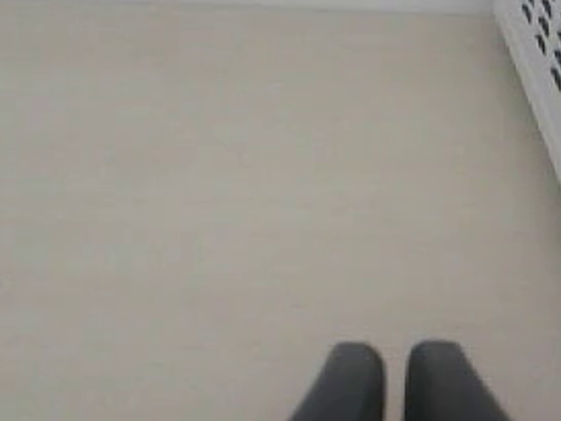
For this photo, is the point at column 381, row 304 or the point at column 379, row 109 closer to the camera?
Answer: The point at column 381, row 304.
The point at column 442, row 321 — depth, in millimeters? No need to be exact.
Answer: ~410 millimetres.
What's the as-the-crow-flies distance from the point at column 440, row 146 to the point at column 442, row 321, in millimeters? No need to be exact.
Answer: ~140 millimetres.
